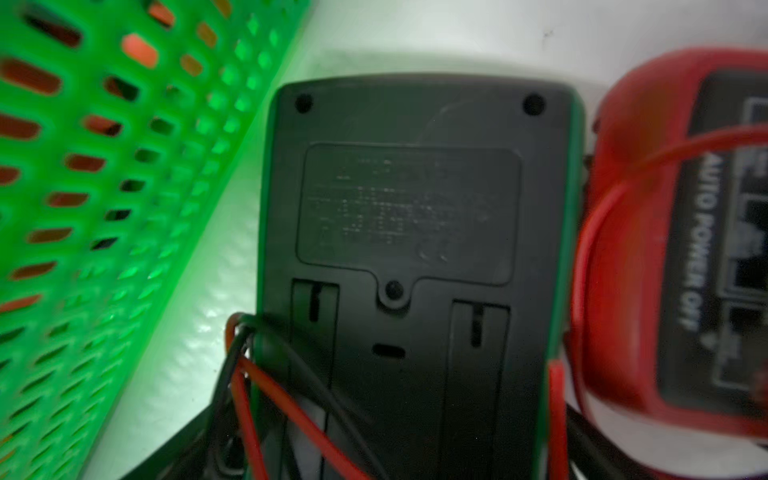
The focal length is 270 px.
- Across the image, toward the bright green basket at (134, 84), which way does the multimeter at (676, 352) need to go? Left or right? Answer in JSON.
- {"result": "left"}
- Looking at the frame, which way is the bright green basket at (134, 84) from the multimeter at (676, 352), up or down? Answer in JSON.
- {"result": "up"}
